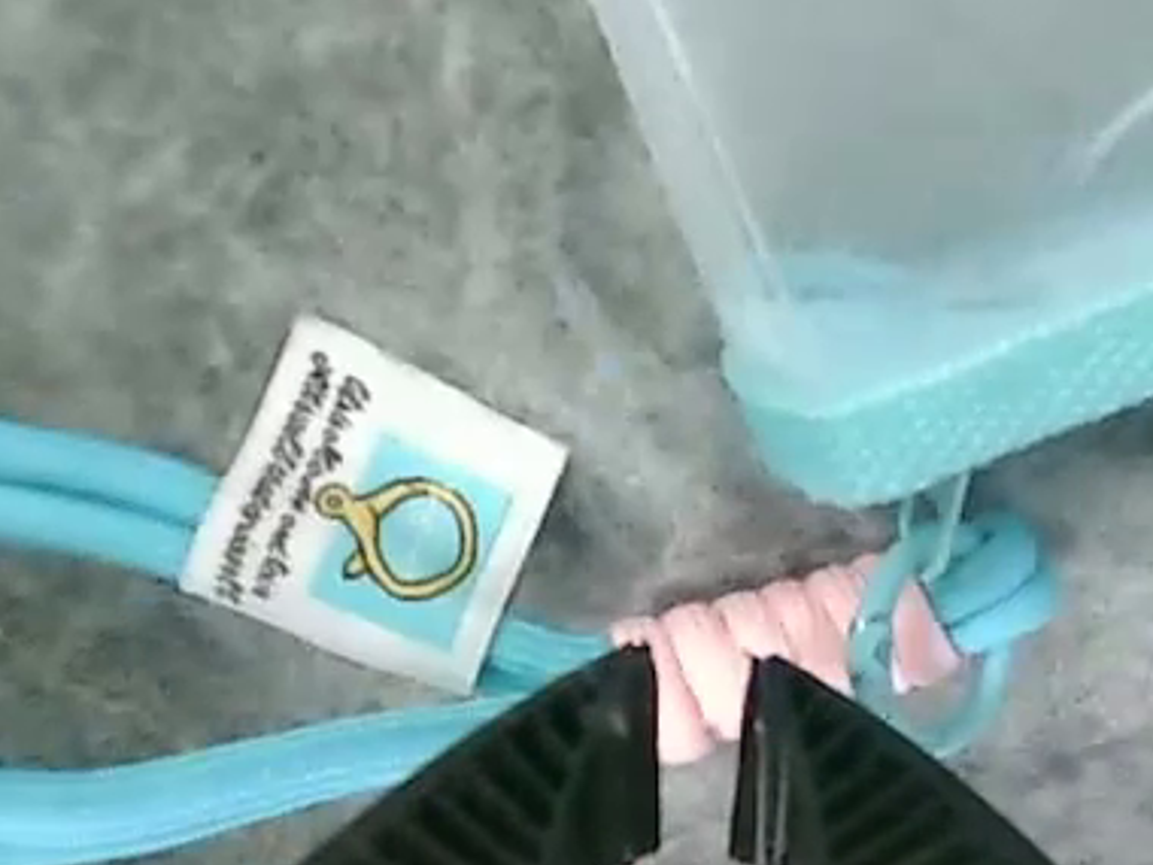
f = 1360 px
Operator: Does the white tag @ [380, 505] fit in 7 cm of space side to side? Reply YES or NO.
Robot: YES
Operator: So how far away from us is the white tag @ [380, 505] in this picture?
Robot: Somewhere near 14.7 cm.
